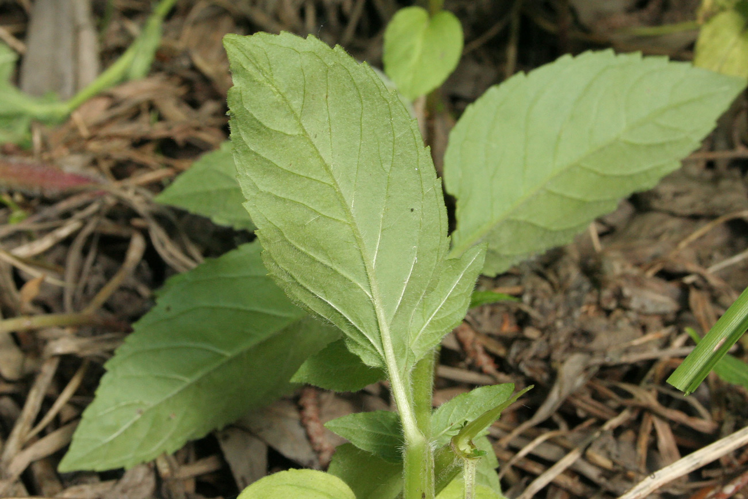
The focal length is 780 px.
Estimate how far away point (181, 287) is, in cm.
18.4
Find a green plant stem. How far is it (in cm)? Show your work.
Location: (424, 391)
Opposite edges: (426, 439), (427, 354)
Apparent span = sqrt((427 - 426)**2 + (439 - 354)**2) = 85 px
True span ~ 1.6 cm
Depth = focal length * true span / apparent span = 780 * 1.6 / 85 = 14.7 cm
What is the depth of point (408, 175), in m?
0.138
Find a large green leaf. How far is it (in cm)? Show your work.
Location: (344, 197)
Opposite edges: (260, 36), (425, 350)
Apparent span = sqrt((425 - 260)**2 + (350 - 36)**2) = 355 px
True span ~ 6.3 cm
Depth = focal length * true span / apparent span = 780 * 6.3 / 355 = 13.8 cm
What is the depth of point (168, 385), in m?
0.178
